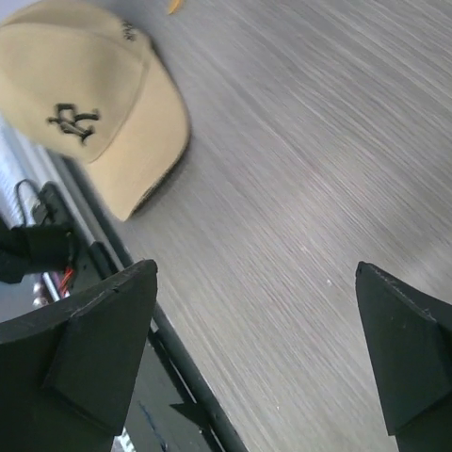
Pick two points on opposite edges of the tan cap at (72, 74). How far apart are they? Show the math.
Physical size ≈ 21.6 cm
Endpoints: (8, 18), (174, 163)
Size in the image = √((174 - 8)² + (163 - 18)²) = 220 px
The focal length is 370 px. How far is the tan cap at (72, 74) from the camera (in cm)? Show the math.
Depth = focal length · physical size / size in the image = 370 · 21.6 / 220 = 36.3 cm
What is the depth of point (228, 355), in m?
0.35
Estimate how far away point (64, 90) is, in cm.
35.9
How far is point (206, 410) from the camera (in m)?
0.39
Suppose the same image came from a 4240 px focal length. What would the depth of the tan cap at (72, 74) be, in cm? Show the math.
Depth = focal length · physical size / size in the image = 4240 · 21.6 / 220 = 416.3 cm
